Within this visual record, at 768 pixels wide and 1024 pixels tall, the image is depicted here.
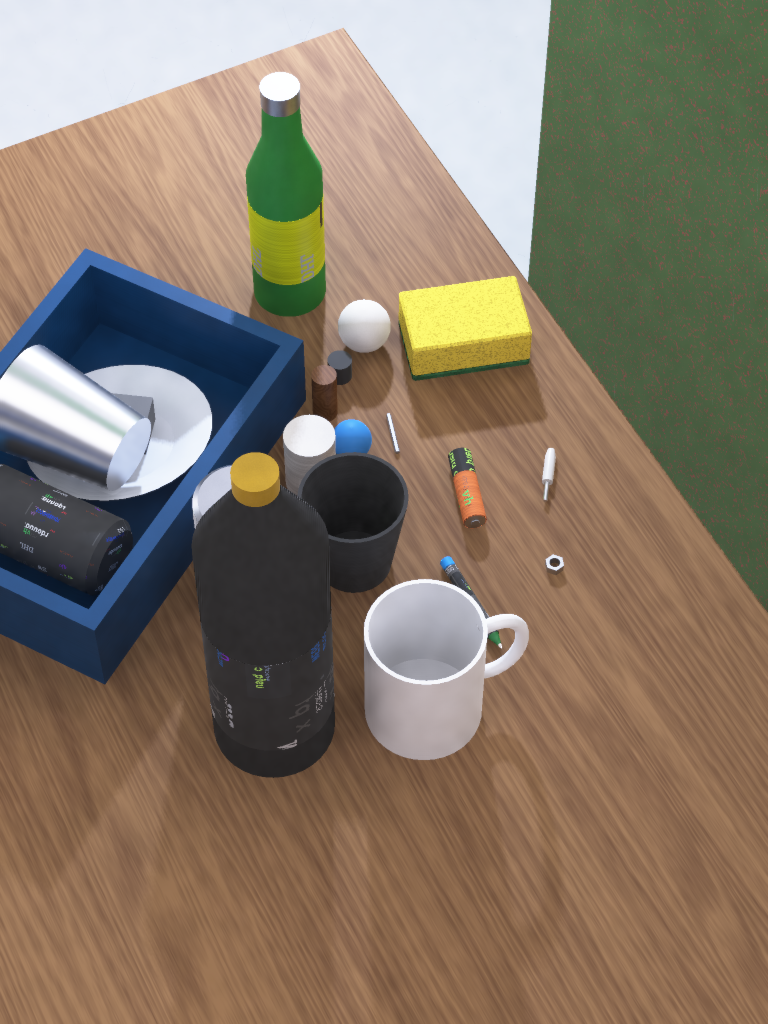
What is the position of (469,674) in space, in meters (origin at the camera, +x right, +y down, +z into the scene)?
(0.058, 0.111, 1.525)

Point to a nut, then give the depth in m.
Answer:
[554,560], 1.694 m

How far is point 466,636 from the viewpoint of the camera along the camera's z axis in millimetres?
1591

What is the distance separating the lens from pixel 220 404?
178.0cm

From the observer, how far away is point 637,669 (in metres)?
1.64

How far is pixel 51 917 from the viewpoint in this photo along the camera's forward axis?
5.016 ft

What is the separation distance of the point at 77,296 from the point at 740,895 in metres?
0.69

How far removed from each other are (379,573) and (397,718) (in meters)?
0.15

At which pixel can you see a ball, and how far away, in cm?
(364, 326), 178.1 cm

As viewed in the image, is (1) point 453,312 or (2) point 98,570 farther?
(1) point 453,312

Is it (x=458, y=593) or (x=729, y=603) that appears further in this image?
(x=729, y=603)

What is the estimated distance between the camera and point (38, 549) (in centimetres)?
164.3

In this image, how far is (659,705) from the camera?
5.332 ft

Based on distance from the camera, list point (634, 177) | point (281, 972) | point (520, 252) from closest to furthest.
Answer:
point (281, 972), point (634, 177), point (520, 252)

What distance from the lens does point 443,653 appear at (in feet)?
5.35

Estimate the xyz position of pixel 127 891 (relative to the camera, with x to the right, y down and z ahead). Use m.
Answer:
(-0.177, 0.262, 1.540)

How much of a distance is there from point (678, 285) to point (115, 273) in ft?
2.05

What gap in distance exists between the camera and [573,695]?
1630 mm

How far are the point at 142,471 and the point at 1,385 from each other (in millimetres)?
135
